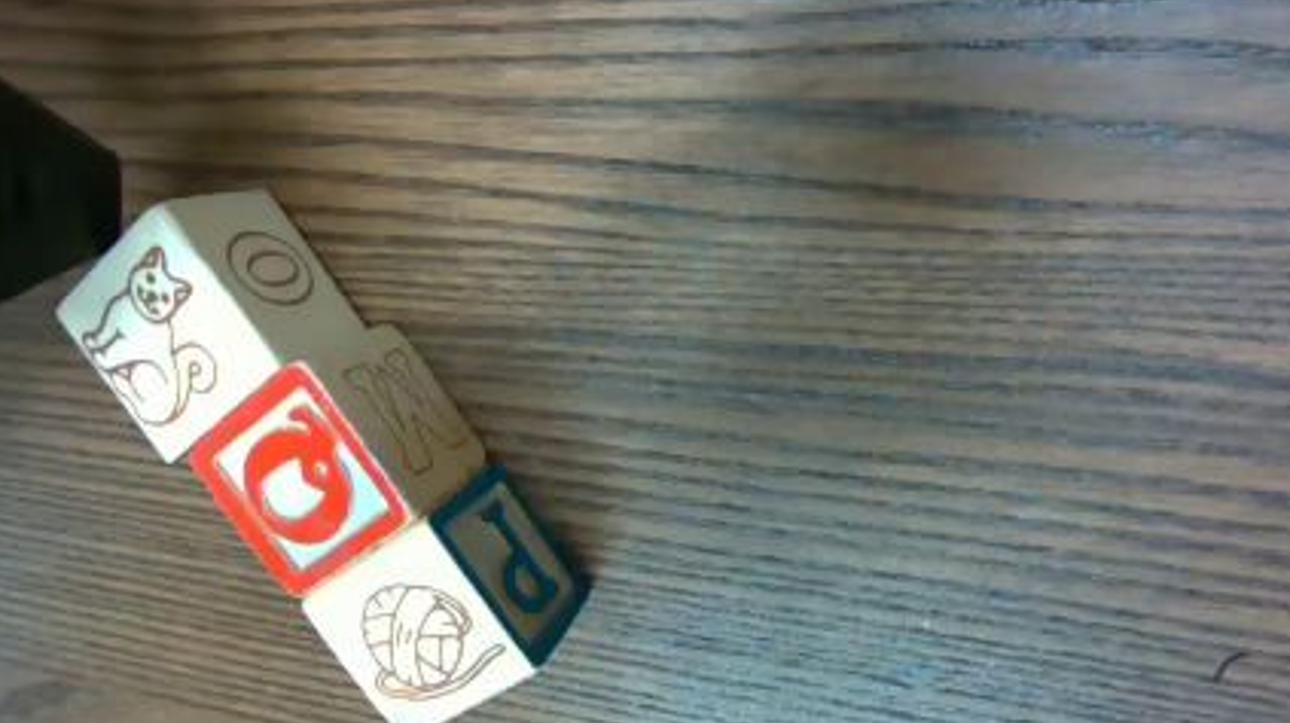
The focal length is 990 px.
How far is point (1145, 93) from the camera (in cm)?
12.6
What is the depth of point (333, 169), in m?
0.17
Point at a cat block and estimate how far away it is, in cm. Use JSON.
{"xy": [205, 303], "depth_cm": 14.6}
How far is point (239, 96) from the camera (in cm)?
16.6
